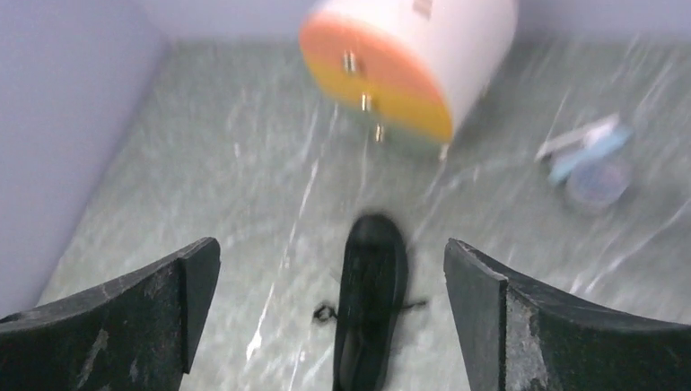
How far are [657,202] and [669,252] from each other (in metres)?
0.064

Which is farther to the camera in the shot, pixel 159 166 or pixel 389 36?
pixel 159 166

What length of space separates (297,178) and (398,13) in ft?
1.121

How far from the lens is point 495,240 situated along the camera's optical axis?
1.716 feet

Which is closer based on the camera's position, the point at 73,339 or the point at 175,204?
the point at 73,339

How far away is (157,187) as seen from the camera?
776 mm

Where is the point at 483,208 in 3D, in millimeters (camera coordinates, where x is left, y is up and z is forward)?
(-193, -18, 545)

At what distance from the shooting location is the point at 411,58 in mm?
398

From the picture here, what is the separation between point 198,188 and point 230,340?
0.962 feet

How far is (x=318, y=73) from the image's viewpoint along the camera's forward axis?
55.0 centimetres

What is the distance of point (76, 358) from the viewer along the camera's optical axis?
71 mm

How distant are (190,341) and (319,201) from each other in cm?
51.8

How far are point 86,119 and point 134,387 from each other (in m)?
0.905

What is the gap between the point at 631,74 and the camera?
0.551 m

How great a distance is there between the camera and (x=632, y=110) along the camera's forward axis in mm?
531

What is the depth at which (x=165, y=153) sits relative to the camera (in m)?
0.806

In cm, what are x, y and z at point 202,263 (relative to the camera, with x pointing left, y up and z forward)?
(5.0, -2.4, 13.5)

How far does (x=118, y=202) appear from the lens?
2.617 ft

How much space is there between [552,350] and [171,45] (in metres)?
1.103

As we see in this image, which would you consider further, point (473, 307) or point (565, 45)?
point (565, 45)

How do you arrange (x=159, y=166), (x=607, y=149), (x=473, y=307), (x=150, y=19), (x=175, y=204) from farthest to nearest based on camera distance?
(x=150, y=19) → (x=159, y=166) → (x=175, y=204) → (x=607, y=149) → (x=473, y=307)

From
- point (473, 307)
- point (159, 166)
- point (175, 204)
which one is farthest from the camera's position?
point (159, 166)

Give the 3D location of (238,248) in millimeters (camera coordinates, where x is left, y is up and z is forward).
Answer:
(181, -90, 655)
